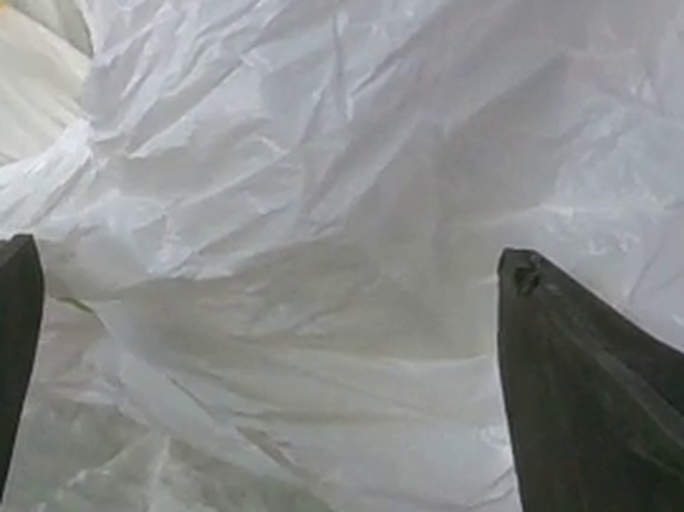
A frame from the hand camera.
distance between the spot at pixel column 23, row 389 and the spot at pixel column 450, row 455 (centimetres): 6.9
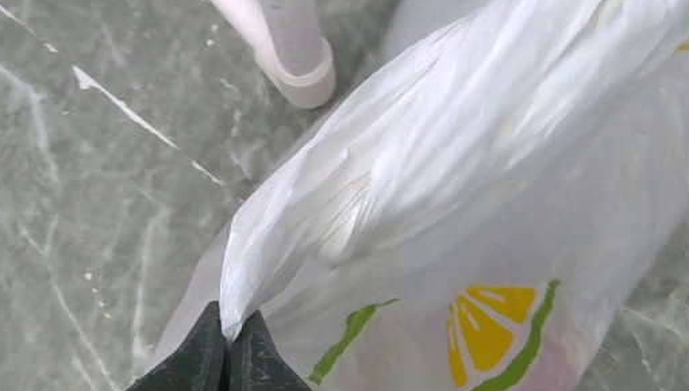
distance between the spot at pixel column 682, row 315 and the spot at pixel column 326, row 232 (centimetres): 27.3
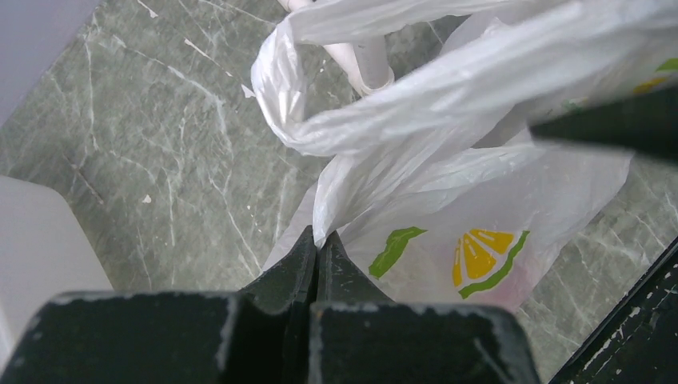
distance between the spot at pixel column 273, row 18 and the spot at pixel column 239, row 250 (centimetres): 27.7
